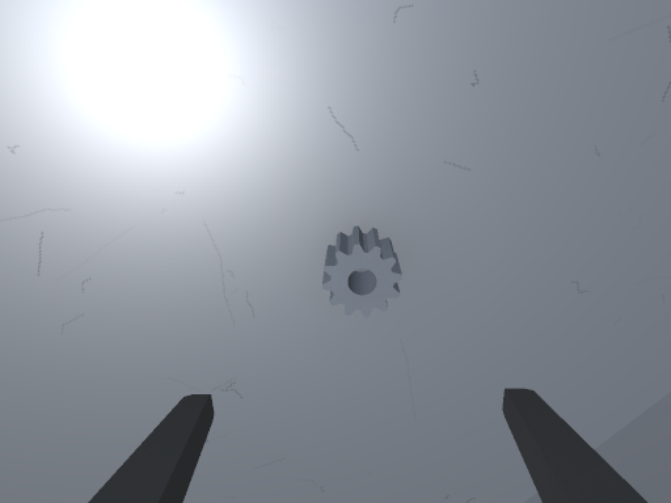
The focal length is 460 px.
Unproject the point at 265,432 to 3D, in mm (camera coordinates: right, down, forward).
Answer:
(-34, 89, 223)

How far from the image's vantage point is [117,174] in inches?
7.12

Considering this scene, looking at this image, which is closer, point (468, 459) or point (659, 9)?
point (659, 9)

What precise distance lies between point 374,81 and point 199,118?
0.219ft

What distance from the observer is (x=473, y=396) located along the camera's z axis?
0.212m

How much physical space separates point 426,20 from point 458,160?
5.1 cm

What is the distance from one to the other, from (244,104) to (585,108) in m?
0.125

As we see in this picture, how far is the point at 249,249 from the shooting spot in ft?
0.624

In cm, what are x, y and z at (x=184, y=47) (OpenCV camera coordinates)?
(-5.4, -7.3, 16.4)

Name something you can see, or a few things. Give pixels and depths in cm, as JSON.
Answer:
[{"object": "gear", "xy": [362, 282], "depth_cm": 18.2}]

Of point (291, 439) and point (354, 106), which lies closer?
point (354, 106)

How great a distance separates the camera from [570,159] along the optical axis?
0.173 metres

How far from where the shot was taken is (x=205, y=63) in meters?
0.166

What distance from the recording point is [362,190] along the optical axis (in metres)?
0.180

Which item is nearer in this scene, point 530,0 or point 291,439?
point 530,0

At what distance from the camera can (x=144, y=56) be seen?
0.165 meters

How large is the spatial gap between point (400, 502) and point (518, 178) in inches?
6.82

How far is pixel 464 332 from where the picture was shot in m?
0.200
